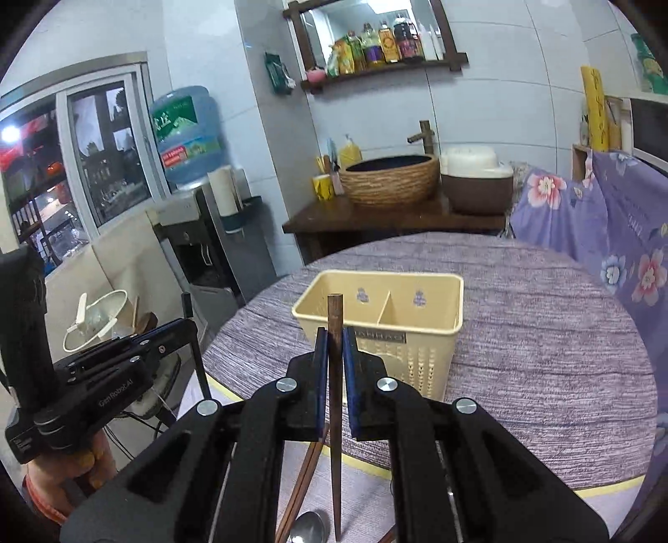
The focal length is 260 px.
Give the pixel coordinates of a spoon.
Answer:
(309, 528)

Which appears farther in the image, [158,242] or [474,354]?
[158,242]

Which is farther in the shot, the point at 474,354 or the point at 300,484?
the point at 474,354

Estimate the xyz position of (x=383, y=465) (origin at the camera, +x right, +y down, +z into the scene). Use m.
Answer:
(0.050, 0.203, 0.206)

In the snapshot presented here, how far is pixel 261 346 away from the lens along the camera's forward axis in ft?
1.33

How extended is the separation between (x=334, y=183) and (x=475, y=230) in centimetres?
66.8

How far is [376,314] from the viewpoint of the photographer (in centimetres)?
26.7

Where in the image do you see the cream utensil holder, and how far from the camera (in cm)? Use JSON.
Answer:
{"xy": [434, 288], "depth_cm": 22.5}

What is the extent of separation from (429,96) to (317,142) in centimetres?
59.0

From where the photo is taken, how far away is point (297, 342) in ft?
1.32

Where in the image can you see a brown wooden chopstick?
(334,417)

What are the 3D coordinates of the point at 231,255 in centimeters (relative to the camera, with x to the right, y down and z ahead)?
(-39.7, -5.7, 93.1)

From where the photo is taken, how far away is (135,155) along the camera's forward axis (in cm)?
81.0

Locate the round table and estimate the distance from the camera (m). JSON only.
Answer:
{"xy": [543, 334], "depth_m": 0.274}

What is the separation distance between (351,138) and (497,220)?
786 mm

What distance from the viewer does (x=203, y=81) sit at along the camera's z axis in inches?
30.27

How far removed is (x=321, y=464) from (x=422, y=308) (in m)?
0.20

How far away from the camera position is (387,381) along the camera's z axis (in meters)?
0.08

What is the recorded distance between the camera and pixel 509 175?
0.56 meters

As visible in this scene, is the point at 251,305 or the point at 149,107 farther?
the point at 149,107

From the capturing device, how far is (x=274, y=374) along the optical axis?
34.8 cm
